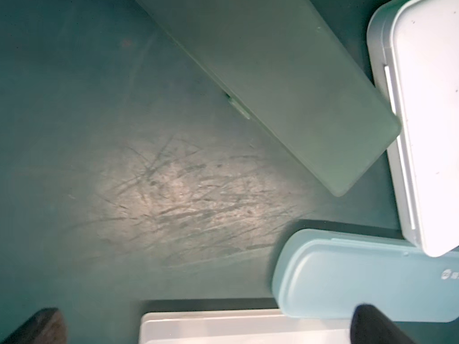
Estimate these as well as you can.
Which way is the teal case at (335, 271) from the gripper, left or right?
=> right
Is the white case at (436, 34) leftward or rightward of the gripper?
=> right
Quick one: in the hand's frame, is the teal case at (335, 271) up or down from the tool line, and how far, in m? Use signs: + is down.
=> 0.126
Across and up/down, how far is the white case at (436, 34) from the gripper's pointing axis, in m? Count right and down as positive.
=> 0.145, -0.054
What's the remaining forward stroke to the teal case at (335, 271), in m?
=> 0.114
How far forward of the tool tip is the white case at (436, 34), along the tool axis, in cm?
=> 13.5
